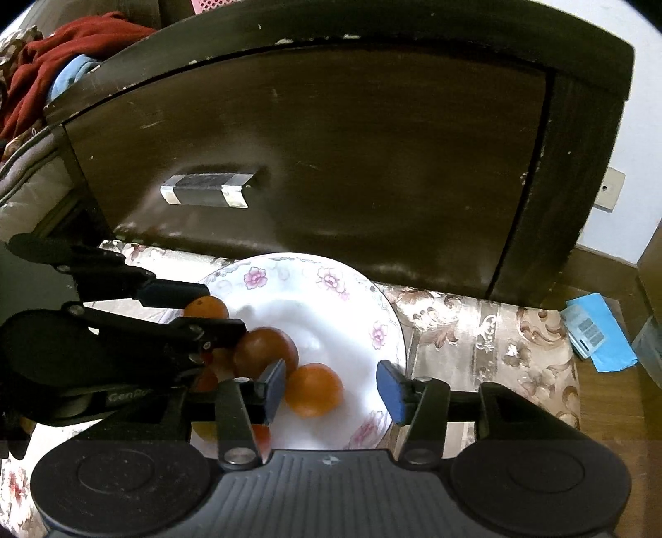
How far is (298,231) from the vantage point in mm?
236

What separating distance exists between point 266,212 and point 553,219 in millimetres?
207

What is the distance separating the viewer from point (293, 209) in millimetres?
221

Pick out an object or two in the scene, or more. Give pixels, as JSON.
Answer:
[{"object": "blue packet", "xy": [595, 330]}]

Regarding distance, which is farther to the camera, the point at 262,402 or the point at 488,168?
the point at 488,168

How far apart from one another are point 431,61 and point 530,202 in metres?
0.098

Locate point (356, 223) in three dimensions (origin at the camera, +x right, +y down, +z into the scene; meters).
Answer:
(0.017, -0.048, 0.212)

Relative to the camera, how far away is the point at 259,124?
0.174 metres

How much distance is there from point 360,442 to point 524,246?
0.519 ft

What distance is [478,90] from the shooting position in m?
0.117

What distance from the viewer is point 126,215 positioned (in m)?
0.299

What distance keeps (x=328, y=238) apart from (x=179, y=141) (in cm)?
14.6

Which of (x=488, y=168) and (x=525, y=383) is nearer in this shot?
(x=488, y=168)

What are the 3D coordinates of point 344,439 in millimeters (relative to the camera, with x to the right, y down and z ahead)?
(6, 83, 159)

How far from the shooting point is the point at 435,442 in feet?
0.196

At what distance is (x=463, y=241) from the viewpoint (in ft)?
0.627

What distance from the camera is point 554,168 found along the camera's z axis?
127 mm

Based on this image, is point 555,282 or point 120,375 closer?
point 120,375
